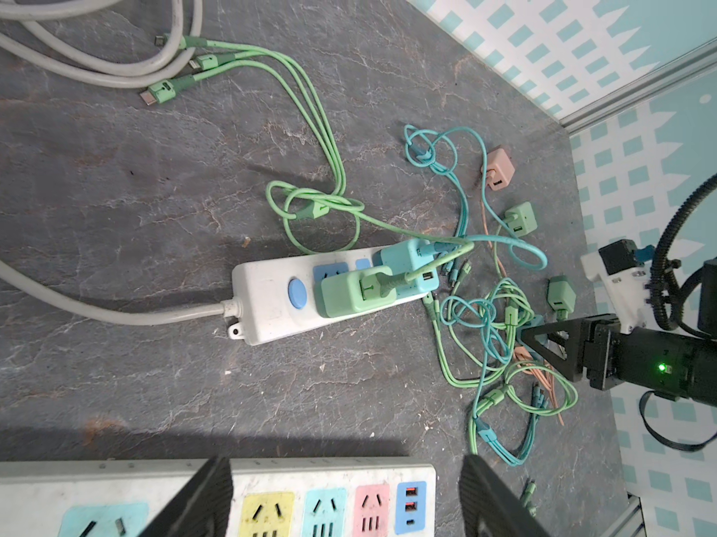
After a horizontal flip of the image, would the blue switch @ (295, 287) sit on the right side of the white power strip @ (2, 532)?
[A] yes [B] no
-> [B]
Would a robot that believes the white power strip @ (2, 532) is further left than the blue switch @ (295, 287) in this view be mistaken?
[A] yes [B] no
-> [B]
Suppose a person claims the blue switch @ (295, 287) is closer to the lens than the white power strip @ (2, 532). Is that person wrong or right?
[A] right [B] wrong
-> [B]
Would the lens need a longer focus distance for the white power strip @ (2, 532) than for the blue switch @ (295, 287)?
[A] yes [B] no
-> [B]
